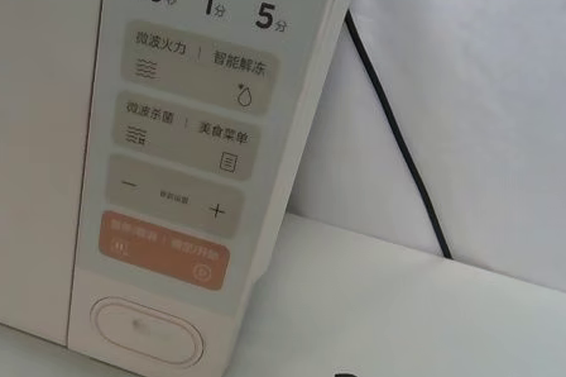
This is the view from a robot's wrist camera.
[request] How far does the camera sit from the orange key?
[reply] 9 in.
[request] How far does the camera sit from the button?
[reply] 9 in.
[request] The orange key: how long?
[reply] 2 in.
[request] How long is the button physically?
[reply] 2 in.
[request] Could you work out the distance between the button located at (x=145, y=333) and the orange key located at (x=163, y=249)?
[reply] 2 in.
